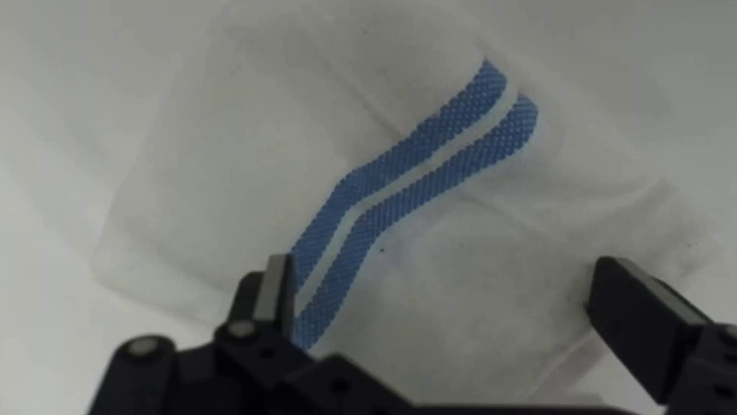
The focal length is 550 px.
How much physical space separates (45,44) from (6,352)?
5.22 inches

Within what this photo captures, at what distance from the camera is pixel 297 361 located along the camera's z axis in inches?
4.08

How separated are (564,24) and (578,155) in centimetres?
4.1

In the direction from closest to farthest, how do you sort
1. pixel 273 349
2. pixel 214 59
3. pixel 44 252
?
pixel 273 349, pixel 214 59, pixel 44 252

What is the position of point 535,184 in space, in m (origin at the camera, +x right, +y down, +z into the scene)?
(0.052, -0.007, 0.174)

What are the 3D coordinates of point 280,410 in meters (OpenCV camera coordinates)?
(-0.016, 0.036, 0.096)

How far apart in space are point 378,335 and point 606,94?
0.109m

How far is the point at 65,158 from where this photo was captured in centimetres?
19.4

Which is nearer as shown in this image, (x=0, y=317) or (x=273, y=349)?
(x=273, y=349)

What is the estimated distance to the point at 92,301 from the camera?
0.702 feet

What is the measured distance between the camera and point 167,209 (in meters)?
0.185

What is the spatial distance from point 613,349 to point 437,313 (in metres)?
0.055

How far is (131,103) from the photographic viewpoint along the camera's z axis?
18.7 cm

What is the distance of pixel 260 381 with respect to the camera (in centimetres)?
9.9

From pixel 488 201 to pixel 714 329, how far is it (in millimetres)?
70

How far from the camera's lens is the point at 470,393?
191mm

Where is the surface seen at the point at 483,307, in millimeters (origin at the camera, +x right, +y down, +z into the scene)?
(38, 34, 184)

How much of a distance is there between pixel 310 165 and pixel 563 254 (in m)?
0.087

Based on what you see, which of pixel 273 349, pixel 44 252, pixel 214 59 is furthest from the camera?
pixel 44 252

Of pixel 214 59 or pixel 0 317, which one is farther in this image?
pixel 0 317

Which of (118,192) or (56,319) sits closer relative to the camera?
(118,192)

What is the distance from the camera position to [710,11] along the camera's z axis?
0.173 meters

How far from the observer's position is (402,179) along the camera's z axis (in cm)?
17.4
